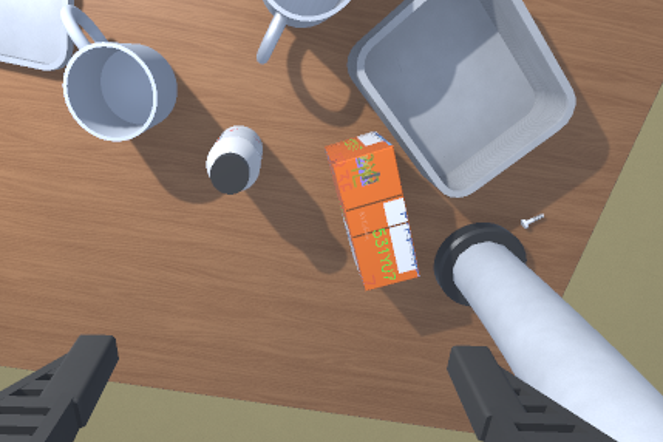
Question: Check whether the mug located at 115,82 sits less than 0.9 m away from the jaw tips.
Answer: Yes.

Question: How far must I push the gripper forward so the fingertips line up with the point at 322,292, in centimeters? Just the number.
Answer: 36.6

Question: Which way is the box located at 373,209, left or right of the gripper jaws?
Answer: right

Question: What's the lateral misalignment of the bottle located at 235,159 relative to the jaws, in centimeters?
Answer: 3.9 to the left

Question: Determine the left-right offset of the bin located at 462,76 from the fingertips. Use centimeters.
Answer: 15.8 to the right

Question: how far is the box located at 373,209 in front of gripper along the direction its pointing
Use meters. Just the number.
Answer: 0.293

